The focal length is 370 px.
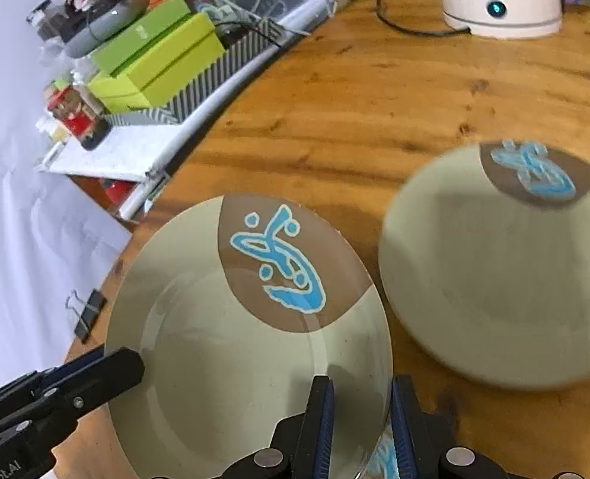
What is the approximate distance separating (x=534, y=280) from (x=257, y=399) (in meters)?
0.143

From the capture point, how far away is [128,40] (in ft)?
1.384

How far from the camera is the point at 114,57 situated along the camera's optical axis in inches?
16.76

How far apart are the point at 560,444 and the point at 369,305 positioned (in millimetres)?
112

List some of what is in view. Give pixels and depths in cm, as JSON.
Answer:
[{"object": "blue fish", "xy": [300, 294], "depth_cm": 14.2}]

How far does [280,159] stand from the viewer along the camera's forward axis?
305 mm

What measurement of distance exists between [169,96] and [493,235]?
0.458 metres

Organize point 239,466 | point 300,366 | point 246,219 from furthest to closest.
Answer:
point 246,219 → point 300,366 → point 239,466

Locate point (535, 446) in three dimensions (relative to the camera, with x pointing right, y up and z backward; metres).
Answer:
(0.104, -0.090, -0.115)

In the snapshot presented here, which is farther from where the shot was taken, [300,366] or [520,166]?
[520,166]

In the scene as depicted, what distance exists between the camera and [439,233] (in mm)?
187

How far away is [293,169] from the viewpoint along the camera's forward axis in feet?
0.947

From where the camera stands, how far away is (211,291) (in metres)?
0.166

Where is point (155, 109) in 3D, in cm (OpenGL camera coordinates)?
(-19.3, 18.0, -45.1)

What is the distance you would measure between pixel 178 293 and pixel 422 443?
0.442ft

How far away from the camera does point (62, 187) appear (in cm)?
92.8

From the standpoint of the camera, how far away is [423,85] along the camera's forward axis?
290 millimetres

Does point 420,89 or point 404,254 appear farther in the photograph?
point 420,89
